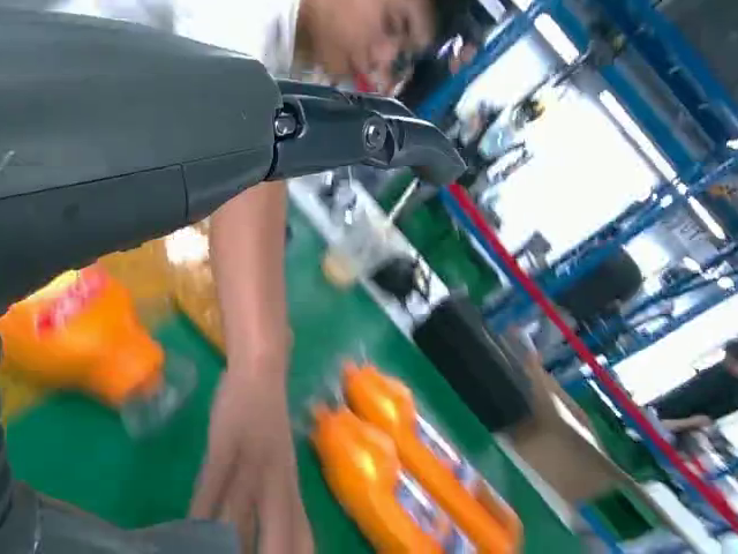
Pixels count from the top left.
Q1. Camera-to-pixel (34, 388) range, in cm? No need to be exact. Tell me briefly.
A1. Around 31 cm.

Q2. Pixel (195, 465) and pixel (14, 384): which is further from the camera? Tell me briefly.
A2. Pixel (195, 465), by depth.

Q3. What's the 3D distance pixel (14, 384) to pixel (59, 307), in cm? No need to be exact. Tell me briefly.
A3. roughly 6 cm

